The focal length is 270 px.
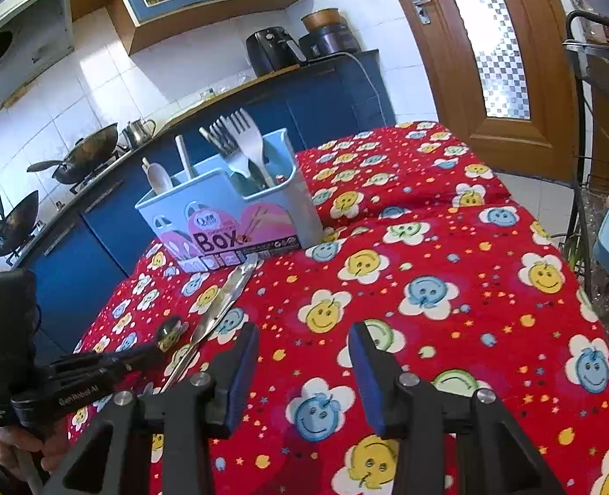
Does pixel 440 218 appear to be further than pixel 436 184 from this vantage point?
No

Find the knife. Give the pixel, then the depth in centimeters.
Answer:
[219, 307], 23.6 centimeters

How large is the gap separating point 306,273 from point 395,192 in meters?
0.136

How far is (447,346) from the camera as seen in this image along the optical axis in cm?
12.7

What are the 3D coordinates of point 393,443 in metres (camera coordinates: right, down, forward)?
(0.043, 0.092, 0.098)

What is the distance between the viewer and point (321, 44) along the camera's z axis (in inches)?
45.73

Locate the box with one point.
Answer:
(232, 220)

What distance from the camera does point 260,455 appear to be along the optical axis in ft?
0.377

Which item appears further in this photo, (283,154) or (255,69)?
(255,69)

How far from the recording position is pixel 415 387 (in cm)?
6.9

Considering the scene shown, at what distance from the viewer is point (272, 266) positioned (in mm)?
256

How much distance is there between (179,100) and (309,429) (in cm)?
145.4

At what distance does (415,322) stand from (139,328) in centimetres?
29.7

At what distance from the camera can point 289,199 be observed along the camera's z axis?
9.37 inches

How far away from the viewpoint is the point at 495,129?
41.10 inches

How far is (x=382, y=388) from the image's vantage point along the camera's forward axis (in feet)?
0.238

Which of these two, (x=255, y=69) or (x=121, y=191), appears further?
(x=255, y=69)

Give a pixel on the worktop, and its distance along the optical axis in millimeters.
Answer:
[455,263], 169 millimeters

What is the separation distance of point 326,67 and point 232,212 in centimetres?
115.7

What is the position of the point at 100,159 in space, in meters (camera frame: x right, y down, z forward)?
(-0.754, -0.339, 0.750)

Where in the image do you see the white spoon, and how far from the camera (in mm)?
(160,178), 297 mm
